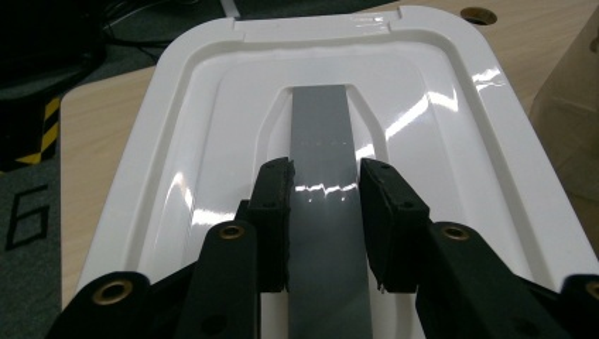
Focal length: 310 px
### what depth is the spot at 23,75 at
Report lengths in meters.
About 1.291 meters

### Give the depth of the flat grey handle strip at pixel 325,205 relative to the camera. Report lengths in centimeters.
About 11.1 centimeters

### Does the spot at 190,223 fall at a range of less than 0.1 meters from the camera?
No

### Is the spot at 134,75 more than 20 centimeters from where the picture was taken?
Yes

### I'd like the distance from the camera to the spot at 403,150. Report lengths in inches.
About 6.8 inches

